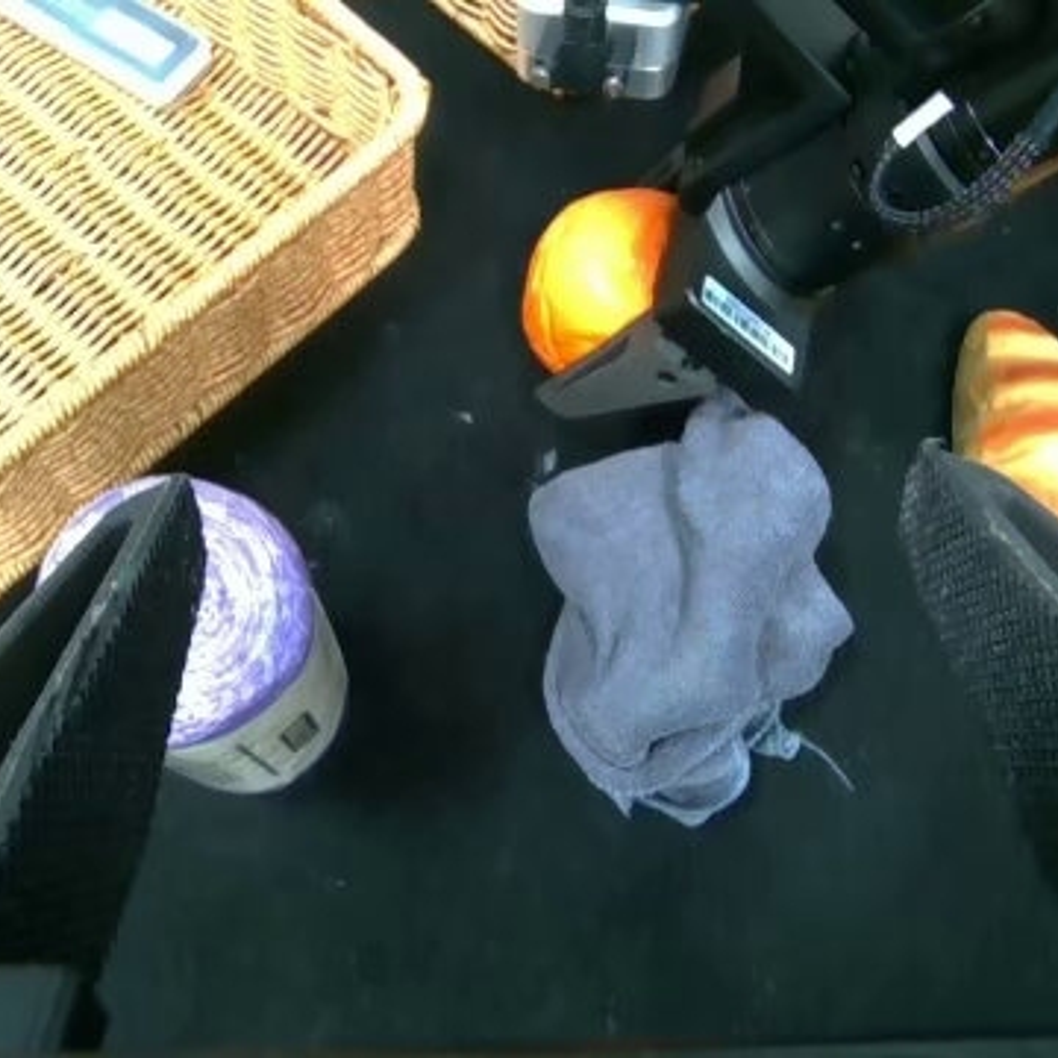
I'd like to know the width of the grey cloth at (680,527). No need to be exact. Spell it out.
nine centimetres
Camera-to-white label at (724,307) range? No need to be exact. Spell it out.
twenty-seven centimetres
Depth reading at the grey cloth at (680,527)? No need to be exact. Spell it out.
twenty-nine centimetres
